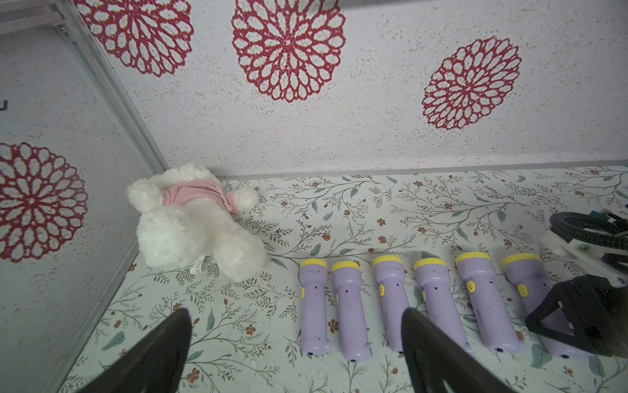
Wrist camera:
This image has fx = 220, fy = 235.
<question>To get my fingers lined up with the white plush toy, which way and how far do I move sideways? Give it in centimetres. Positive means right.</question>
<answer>-13.9</answer>
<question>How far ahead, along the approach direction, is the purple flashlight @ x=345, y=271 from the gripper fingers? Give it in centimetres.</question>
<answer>19.1</answer>
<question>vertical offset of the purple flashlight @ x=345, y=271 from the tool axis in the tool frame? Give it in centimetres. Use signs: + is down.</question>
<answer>16.4</answer>
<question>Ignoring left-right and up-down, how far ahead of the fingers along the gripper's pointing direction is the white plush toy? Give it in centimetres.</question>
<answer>16.8</answer>
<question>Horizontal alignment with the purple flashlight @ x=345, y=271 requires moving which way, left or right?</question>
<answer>right</answer>
